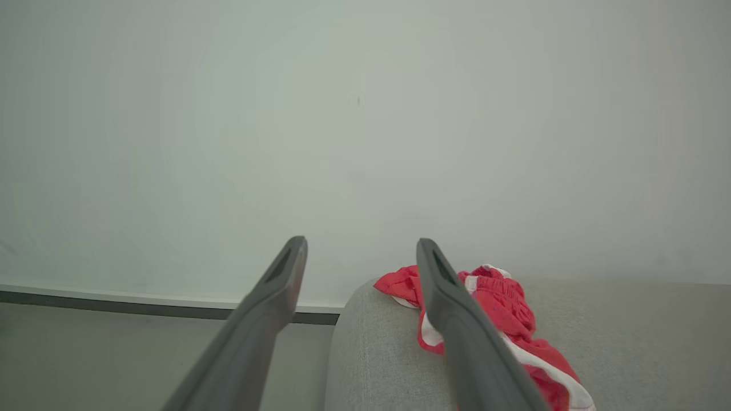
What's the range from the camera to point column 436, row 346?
Approximately 26.5 cm

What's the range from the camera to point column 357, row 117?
Approximately 58.0 cm

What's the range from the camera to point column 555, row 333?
Approximately 33.3 cm

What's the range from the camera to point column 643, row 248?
Approximately 73.6 cm

